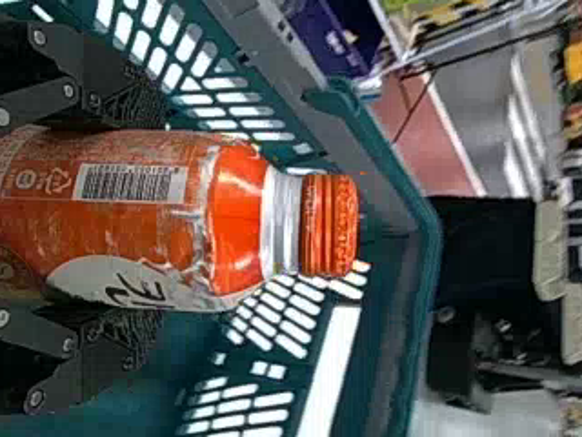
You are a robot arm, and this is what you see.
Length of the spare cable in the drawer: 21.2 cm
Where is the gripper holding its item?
It is holding it over a teal shopping basket with slotted sides.
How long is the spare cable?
21.2 cm
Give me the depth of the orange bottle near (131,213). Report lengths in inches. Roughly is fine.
5 inches.
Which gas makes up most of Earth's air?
Nitrogen
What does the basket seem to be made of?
It seems to be made of plastic.
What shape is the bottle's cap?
A short cylinder
